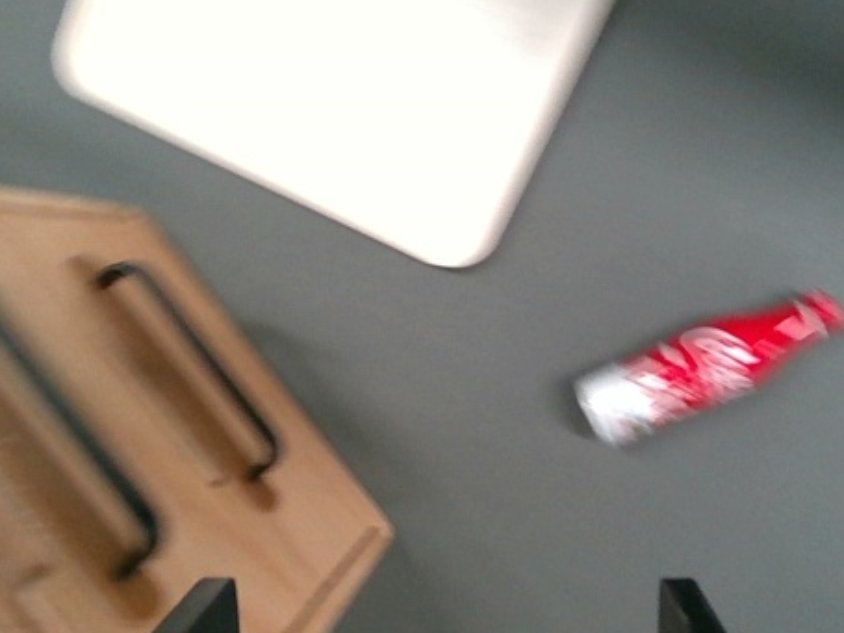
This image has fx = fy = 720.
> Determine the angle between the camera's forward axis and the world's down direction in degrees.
Approximately 13°.
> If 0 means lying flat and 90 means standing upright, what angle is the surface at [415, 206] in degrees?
Approximately 1°.
